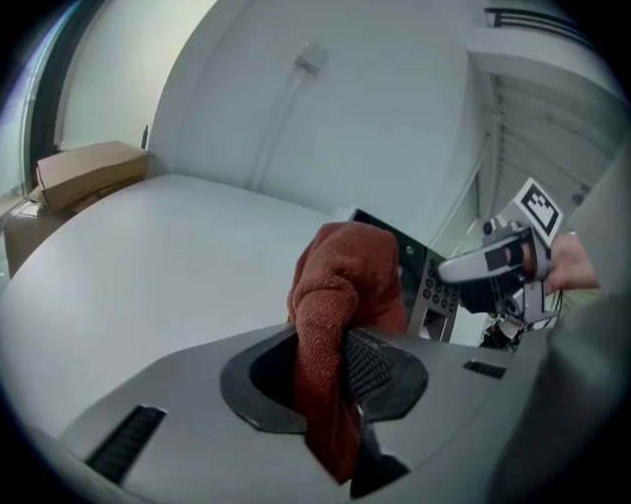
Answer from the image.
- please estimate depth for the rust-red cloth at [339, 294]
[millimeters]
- Around 83 millimeters
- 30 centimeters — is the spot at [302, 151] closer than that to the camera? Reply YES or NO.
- NO
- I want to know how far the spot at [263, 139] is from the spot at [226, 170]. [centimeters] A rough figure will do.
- Around 16 centimeters
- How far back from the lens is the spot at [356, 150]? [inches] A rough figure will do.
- Around 22 inches
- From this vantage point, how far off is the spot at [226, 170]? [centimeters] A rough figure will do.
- Around 42 centimeters
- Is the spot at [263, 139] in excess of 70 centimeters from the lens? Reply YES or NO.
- NO
